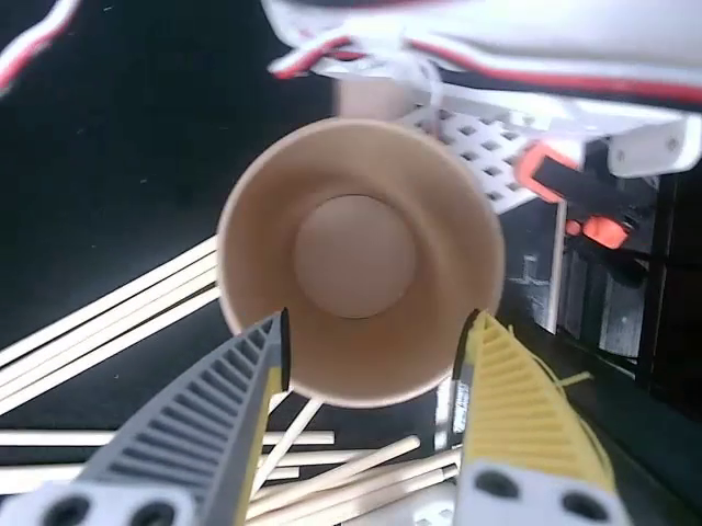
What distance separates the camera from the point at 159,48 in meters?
0.214

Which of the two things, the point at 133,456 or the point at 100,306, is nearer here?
the point at 133,456

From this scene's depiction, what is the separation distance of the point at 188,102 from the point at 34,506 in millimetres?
183

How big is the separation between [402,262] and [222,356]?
0.126 m

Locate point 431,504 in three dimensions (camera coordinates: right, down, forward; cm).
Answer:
(3.9, 11.4, 23.6)

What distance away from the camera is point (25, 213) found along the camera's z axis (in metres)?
0.228

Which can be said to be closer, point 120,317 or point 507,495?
point 507,495

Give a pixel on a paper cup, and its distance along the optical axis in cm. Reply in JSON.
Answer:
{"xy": [357, 252], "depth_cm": 22.3}

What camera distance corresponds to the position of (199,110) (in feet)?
0.712

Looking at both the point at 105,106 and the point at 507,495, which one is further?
the point at 105,106

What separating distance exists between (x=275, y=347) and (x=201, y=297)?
0.121 m

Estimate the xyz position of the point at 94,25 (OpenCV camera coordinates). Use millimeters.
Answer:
(-109, -102, 214)

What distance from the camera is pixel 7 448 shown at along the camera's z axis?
0.246m

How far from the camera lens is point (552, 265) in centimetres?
21.7

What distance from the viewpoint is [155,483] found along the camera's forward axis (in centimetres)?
7.8

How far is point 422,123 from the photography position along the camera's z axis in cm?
21.0

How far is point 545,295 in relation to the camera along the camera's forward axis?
21.9 cm

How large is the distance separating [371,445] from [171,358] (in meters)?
0.103
